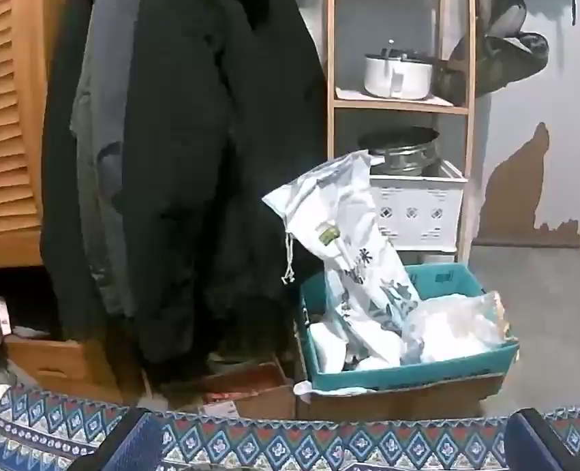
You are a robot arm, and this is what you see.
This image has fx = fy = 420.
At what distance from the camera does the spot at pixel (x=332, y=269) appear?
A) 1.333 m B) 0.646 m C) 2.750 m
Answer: B
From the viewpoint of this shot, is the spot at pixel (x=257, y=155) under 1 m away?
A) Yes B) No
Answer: A
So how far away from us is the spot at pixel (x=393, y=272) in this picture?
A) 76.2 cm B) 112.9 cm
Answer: A
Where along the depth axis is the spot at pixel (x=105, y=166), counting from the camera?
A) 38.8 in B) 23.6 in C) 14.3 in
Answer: B
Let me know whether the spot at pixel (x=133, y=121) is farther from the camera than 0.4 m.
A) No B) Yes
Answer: B
